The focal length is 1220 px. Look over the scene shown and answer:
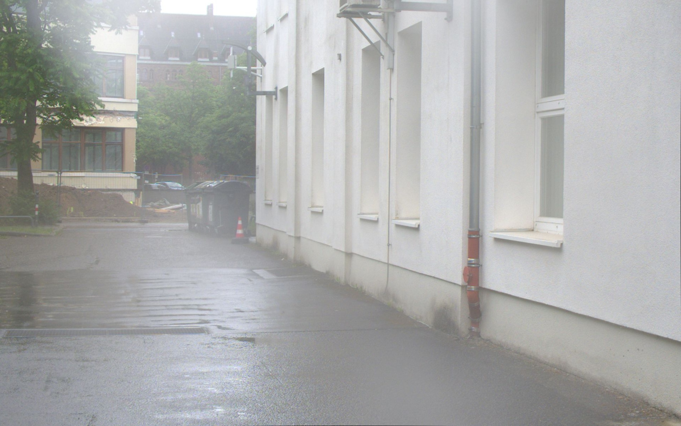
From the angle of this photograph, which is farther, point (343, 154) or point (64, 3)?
point (64, 3)

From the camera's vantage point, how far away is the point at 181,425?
7806 millimetres

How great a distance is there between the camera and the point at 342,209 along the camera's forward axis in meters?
18.6

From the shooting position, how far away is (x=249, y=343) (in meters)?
12.0

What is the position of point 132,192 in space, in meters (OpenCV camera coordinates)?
(-11.83, -0.94, 69.72)

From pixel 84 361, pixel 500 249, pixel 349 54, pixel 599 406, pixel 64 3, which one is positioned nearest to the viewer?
pixel 599 406

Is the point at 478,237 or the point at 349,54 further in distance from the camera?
the point at 349,54

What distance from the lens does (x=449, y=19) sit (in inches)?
504

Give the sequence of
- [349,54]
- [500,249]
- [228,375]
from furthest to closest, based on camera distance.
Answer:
1. [349,54]
2. [500,249]
3. [228,375]

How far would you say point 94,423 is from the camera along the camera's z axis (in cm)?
774

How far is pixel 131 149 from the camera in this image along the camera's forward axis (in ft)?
229

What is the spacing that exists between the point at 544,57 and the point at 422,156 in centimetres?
343

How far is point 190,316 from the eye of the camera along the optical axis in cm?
1425

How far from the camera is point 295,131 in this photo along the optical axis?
24271 millimetres

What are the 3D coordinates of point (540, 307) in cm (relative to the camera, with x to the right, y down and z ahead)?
(175, 85, 1052)

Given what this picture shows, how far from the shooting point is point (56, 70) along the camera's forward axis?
117 ft

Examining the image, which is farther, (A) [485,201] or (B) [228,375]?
(A) [485,201]

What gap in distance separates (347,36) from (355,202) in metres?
2.50

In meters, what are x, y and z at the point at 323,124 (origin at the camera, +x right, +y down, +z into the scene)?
(-0.25, -1.42, 20.53)

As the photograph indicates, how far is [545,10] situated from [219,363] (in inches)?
176

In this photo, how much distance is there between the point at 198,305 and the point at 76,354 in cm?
457

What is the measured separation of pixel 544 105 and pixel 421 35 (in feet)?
11.4

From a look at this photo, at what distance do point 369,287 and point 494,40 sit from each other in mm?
5751
